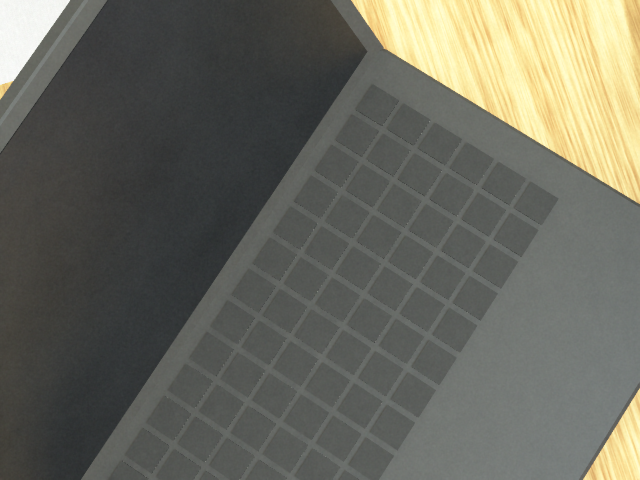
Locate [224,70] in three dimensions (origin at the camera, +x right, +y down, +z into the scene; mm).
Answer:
(-43, -76, 550)

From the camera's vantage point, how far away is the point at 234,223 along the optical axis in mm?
606

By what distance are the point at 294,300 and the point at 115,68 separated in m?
0.171

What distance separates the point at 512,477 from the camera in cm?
59.9

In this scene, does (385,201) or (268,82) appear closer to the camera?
(268,82)

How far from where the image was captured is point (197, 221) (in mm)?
583

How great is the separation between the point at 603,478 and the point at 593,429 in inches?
1.07

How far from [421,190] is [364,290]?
0.191ft

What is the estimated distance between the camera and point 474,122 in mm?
628

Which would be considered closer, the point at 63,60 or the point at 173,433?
the point at 63,60

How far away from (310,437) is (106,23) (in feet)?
0.766

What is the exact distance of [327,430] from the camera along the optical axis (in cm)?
60.7

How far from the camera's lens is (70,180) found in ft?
1.661

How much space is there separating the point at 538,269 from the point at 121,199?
213mm

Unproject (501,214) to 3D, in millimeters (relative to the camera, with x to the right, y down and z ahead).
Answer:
(91, -13, 619)

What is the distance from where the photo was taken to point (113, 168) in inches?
20.58

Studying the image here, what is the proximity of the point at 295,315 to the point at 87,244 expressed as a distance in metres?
0.128

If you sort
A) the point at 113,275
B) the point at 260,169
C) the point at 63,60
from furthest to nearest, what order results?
the point at 260,169
the point at 113,275
the point at 63,60

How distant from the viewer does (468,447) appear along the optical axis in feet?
1.976

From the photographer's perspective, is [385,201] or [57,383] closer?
[57,383]

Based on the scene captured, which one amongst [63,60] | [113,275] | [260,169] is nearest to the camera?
[63,60]

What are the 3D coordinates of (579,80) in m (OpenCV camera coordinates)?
(0.135, -0.083, 0.641)

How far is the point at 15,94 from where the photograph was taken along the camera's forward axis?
467mm
